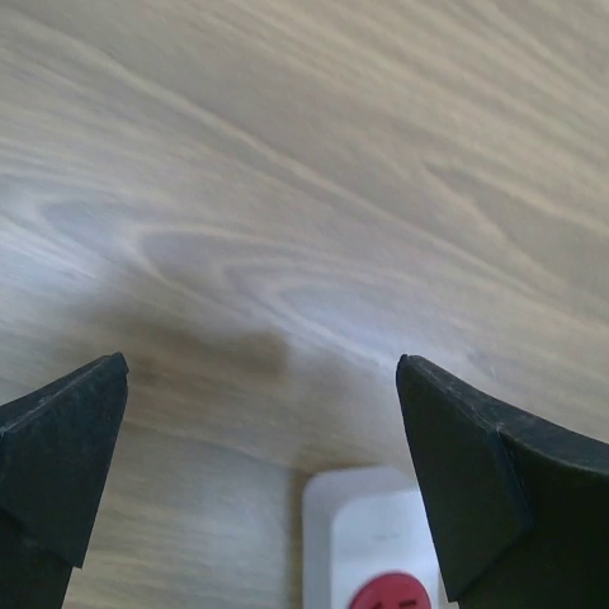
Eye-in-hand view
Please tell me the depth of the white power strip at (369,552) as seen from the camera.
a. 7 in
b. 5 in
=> a.
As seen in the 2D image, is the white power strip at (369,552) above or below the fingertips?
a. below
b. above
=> a.
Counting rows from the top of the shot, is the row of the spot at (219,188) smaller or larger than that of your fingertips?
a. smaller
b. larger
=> a.
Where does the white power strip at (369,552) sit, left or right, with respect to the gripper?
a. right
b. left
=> a.
